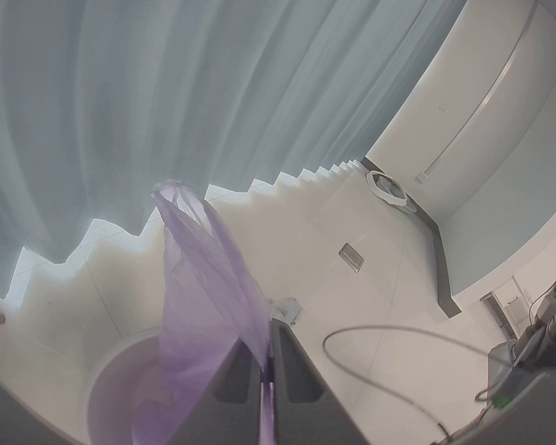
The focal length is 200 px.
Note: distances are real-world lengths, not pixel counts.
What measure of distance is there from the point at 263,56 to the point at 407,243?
4.522ft

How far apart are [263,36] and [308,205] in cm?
74.8

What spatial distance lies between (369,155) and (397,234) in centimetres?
98.1

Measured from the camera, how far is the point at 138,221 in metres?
0.43

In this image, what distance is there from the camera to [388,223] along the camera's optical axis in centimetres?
130.5

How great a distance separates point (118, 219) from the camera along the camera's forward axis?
41.6cm

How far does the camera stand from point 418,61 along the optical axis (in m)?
1.04

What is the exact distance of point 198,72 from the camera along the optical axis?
351 mm

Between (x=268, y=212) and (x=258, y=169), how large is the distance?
18.6 cm

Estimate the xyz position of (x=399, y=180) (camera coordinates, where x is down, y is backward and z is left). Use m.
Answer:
(-0.413, -1.830, -1.212)

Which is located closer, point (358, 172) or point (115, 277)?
point (115, 277)

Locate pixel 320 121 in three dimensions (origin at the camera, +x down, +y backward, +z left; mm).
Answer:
(-411, -766, -178)

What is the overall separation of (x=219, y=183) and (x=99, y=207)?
399 mm

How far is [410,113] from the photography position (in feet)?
5.00

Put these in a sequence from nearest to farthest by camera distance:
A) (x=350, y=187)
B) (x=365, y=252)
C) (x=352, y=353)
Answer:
(x=352, y=353) → (x=365, y=252) → (x=350, y=187)

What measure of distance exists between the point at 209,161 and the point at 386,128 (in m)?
1.84

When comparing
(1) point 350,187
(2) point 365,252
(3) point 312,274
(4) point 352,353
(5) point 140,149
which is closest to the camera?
(5) point 140,149

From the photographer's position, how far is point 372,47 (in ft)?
1.98

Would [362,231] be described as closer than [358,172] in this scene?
Yes

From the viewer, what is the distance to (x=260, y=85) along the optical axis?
460mm

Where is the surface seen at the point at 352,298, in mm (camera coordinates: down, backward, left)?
(282, -713, -283)

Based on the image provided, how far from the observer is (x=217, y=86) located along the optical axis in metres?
0.39
